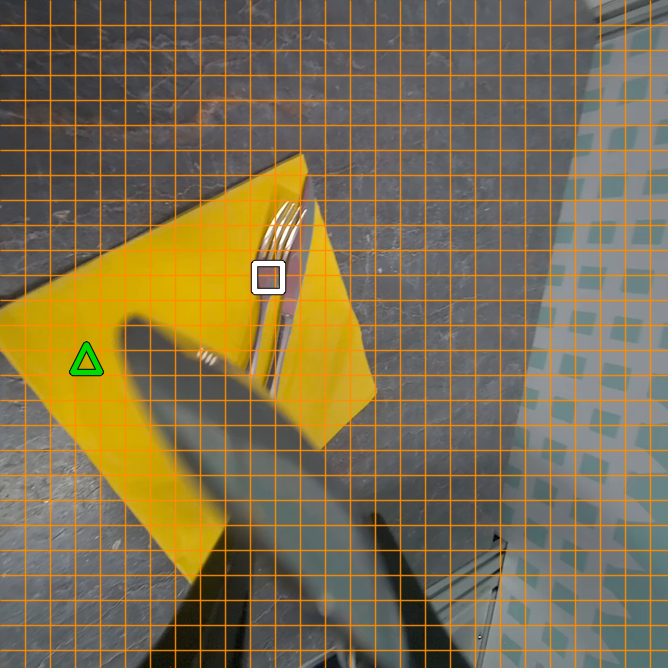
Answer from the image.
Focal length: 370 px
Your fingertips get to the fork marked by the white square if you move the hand 21 mm left, 1 mm up and 175 mm forward.
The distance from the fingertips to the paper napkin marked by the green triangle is 153 mm.
